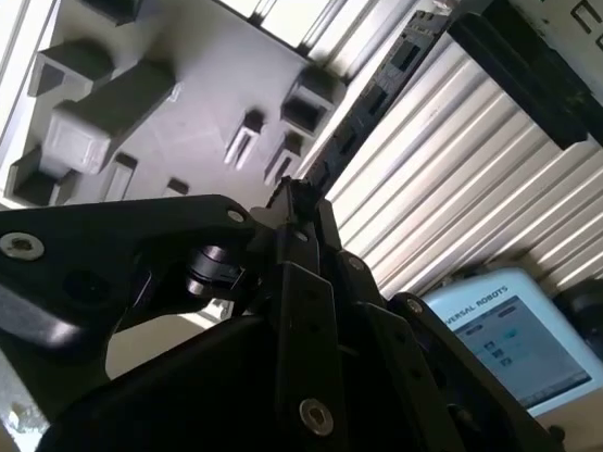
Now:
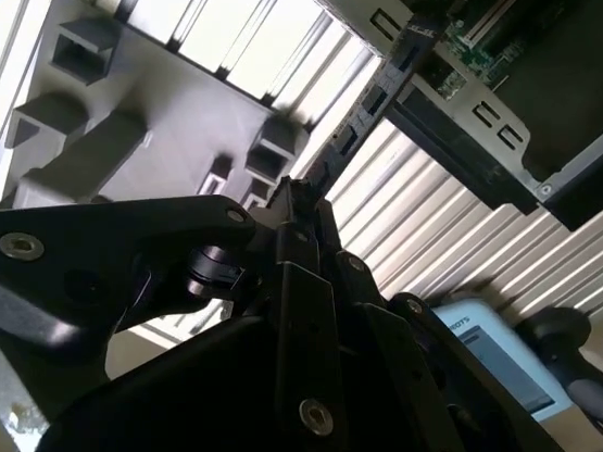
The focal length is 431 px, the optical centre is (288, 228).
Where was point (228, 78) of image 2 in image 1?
[263, 24]
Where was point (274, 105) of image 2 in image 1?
[310, 55]
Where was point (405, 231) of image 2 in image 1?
[443, 195]
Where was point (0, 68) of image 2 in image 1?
[21, 13]
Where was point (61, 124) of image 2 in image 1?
[86, 70]
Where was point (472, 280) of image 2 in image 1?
[509, 249]
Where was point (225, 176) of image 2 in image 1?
[258, 131]
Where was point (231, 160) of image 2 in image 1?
[263, 115]
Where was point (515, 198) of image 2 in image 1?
[596, 129]
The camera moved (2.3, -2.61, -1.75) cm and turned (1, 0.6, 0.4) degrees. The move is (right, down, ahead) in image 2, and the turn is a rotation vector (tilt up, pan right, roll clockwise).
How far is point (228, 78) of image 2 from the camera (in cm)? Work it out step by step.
Match in image 1: (263, 24)
Lens distortion: small
With the camera's turn undone = (263, 24) rotated by (-1, -0.6, -0.4) degrees = (257, 33)
Disparity in y = 33 - 78 = -45 px
Pixels from centre = 33 - 228 = -195 px
Depth = (focal length * move down - pixels from centre * move ahead) / disparity = (431 * (-2.61) - (-195) * (-1.75)) / (-45) = (-1124.91 - 341.25) / (-45) = -1466.16 / (-45) = 32.6 cm
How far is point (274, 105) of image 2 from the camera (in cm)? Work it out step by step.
Match in image 1: (310, 55)
Lens distortion: small
With the camera's turn undone = (310, 55) rotated by (-1, -0.6, -0.4) degrees = (304, 64)
Disparity in y = 64 - 105 = -41 px
Pixels from centre = 64 - 228 = -164 px
Depth = (focal length * move down - pixels from centre * move ahead) / disparity = (431 * (-2.61) - (-164) * (-1.75)) / (-41) = (-1124.91 - 287) / (-41) = -1411.91 / (-41) = 34.4 cm
